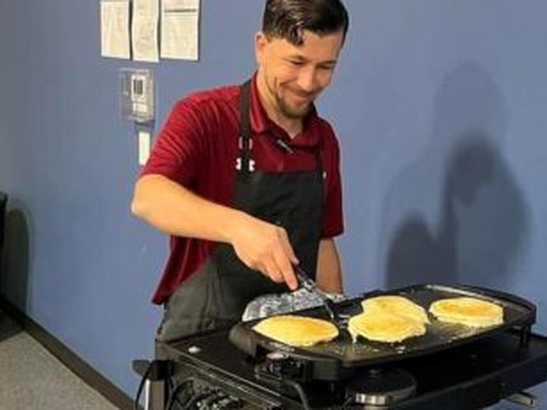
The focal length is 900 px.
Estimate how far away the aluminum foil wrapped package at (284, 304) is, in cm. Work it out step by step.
Opposite edges: (246, 305), (337, 303)
Actual size ≈ 17.0 cm
Size in pixels = sqrt((337 - 246)^2 + (305 - 303)^2) = 91 px
Depth = focal length * actual size / size in pixels = 900 * 17.0 / 91 = 168.1 cm
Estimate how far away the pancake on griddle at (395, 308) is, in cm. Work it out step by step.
Opposite edges: (361, 302), (427, 315)
Actual size ≈ 11.2 cm
Size in pixels = sqrt((427 - 361)^2 + (315 - 302)^2) = 67 px
Depth = focal length * actual size / size in pixels = 900 * 11.2 / 67 = 150.4 cm
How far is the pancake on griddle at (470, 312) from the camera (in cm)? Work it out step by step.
Opposite edges: (429, 307), (503, 316)
Actual size ≈ 12.3 cm
Size in pixels = sqrt((503 - 429)^2 + (316 - 307)^2) = 75 px
Depth = focal length * actual size / size in pixels = 900 * 12.3 / 75 = 147.6 cm
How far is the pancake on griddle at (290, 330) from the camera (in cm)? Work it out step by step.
Opposite edges: (253, 330), (339, 330)
Actual size ≈ 12.7 cm
Size in pixels = 339 - 253 = 86 px
Depth = focal length * actual size / size in pixels = 900 * 12.7 / 86 = 132.9 cm
